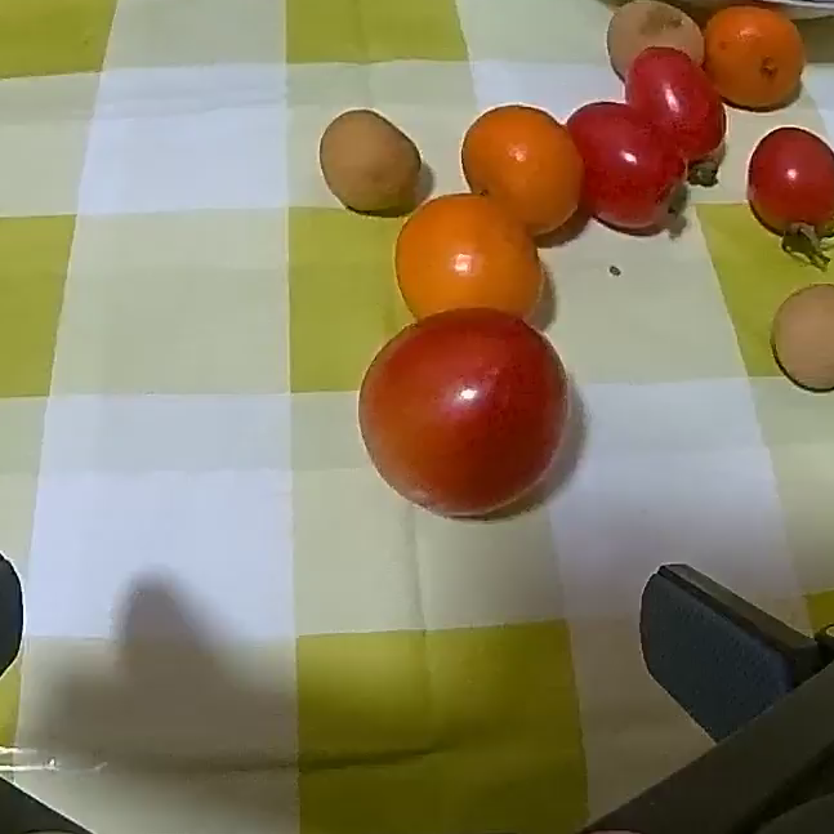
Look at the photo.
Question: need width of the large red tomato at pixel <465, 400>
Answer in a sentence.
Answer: A grasp on the large red tomato at pixel <465, 400> requires a jaw opening of about 4.1 centimeters.

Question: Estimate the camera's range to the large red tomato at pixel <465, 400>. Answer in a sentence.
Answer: From the viewpoint of this photo, the large red tomato at pixel <465, 400> is 18.1 centimeters away.

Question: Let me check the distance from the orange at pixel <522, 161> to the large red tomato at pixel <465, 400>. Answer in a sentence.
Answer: distance from the orange at pixel <522, 161> to the large red tomato at pixel <465, 400> is roughly 7.8 centimeters

